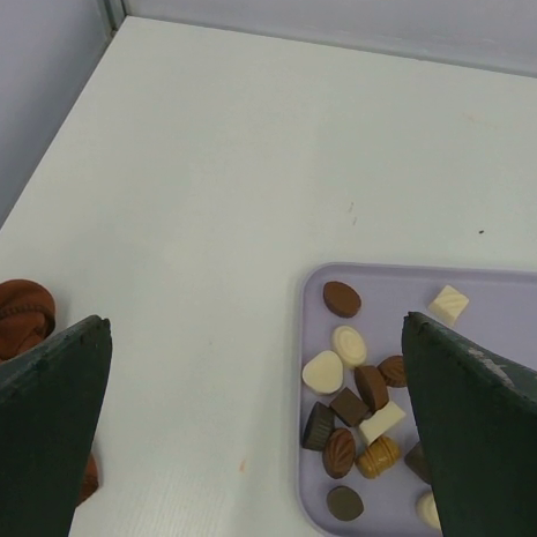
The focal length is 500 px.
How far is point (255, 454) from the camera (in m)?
0.376
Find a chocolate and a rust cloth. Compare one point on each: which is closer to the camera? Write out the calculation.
Chocolate: at (341, 299), depth ~ 42.5 cm
Rust cloth: at (4, 322), depth ~ 37.6 cm
Compare the depths: 37.6 < 42.5
Closer: rust cloth
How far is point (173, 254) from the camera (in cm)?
46.5
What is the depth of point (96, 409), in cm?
13.5
